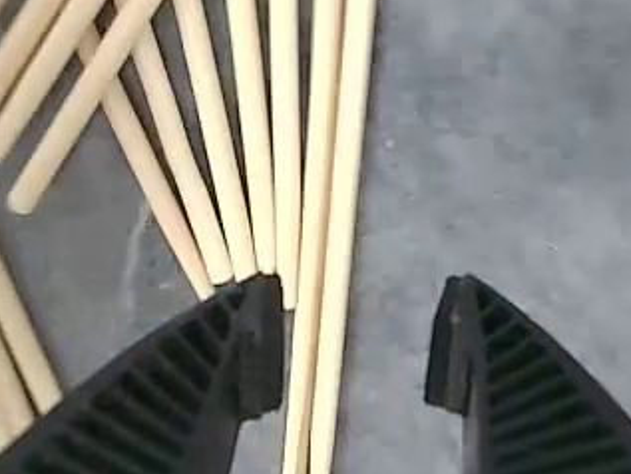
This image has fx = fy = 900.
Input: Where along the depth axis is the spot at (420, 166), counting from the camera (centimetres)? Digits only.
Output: 19.1
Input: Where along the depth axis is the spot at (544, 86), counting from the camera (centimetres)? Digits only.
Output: 18.3
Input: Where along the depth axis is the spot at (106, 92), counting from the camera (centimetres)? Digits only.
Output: 18.3
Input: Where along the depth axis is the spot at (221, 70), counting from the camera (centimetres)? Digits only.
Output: 18.5
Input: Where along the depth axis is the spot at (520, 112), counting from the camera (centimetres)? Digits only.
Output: 18.5
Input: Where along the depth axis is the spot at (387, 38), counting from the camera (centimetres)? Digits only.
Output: 18.1
